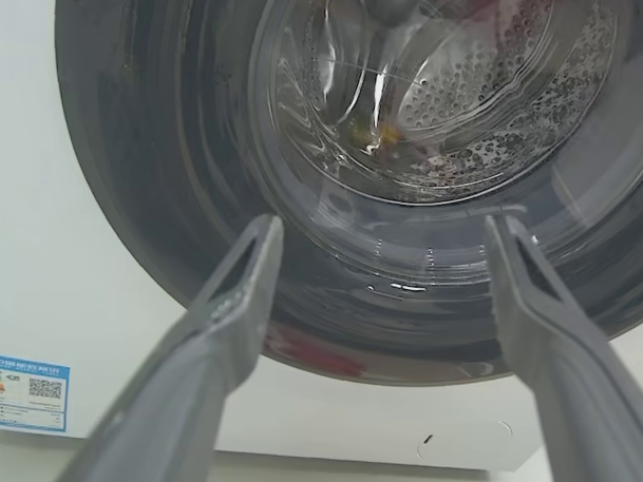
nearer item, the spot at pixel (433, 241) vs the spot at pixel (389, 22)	spot at pixel (389, 22)
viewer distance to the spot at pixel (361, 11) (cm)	33.6
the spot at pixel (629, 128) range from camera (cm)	35.8
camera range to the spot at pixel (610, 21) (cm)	33.3
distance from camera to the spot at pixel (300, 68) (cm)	34.8
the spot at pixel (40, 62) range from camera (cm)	31.5
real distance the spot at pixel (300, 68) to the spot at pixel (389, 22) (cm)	6.8
